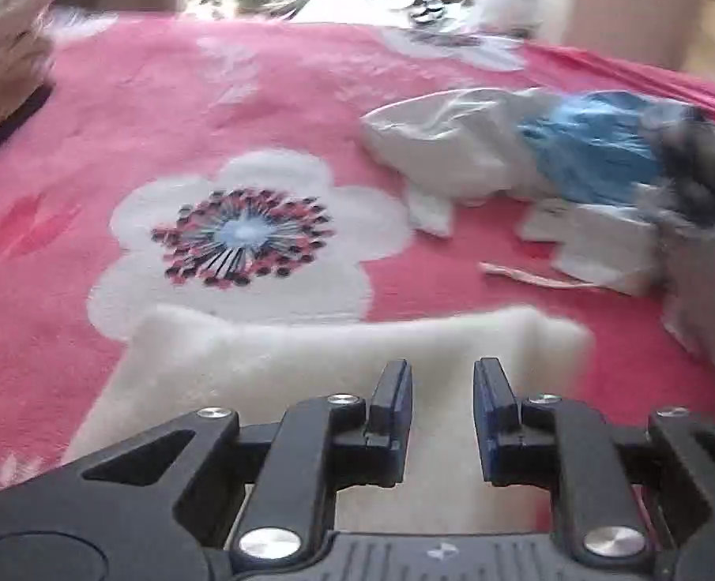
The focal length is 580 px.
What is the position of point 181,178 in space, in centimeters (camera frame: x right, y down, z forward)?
(-15.7, -9.5, 49.9)

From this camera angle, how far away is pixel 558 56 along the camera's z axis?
29.60 inches

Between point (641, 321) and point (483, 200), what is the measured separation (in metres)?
0.175

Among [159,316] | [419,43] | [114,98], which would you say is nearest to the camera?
[159,316]

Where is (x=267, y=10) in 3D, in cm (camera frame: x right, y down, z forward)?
(-27.5, -77.8, 152.6)

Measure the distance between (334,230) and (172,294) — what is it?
0.135m

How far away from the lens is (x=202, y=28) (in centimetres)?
73.9

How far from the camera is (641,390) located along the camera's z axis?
13.80 inches

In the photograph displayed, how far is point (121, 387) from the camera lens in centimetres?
28.6

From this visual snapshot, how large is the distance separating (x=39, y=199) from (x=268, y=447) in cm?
46.8

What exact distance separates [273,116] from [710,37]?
1318 mm

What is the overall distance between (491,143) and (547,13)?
1443 millimetres

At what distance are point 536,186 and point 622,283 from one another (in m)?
0.124

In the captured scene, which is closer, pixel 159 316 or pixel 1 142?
pixel 159 316

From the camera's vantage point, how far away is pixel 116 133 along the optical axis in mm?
548

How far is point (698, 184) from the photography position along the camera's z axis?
1.277 ft

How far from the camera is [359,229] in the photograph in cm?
46.1

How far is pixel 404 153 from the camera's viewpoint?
514 mm

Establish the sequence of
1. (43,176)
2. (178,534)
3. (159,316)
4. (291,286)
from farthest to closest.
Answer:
(43,176) > (291,286) > (159,316) > (178,534)

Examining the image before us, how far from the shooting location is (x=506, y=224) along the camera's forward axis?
47.5cm

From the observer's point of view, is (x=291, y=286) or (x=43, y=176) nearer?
(x=291, y=286)

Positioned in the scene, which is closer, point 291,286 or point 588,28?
point 291,286

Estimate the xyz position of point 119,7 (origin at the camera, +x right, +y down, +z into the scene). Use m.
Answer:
(-0.733, -0.805, 1.506)
